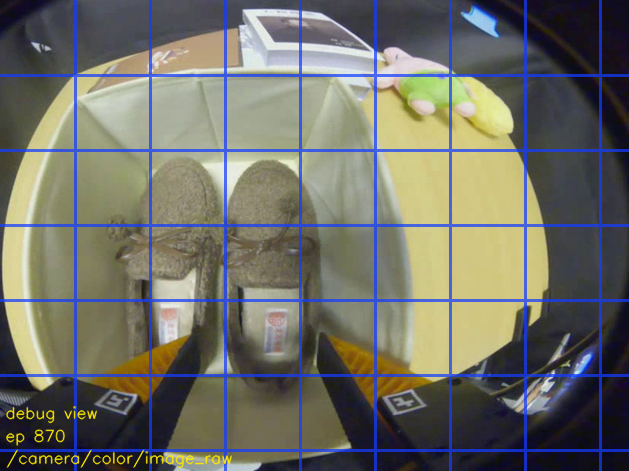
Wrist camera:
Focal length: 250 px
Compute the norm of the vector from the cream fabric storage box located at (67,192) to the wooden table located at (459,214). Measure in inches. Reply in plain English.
Close to 18.7 inches.

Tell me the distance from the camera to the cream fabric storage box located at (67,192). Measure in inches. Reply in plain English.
Close to 4.0 inches.

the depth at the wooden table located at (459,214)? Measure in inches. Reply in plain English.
Its depth is about 14.1 inches.

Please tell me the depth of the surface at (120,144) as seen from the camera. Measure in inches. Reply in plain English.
Estimated at 6.5 inches.

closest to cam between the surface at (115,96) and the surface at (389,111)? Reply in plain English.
The surface at (115,96) is in front.

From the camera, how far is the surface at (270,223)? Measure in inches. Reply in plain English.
7.3 inches from the camera.

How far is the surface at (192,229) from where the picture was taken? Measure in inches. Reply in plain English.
6.9 inches from the camera.

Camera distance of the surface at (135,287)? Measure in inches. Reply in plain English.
It's roughly 6.7 inches from the lens.

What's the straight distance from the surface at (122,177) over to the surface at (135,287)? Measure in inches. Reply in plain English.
It's about 4.7 inches.

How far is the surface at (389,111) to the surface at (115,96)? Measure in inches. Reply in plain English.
Looks like 16.2 inches.

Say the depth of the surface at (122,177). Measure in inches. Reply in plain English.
I'd estimate 6.9 inches.

